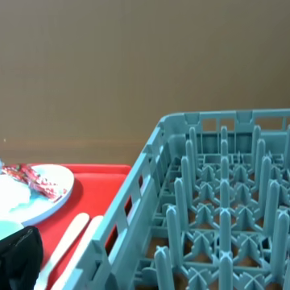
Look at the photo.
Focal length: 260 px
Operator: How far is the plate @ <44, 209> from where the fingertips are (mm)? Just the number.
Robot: 390
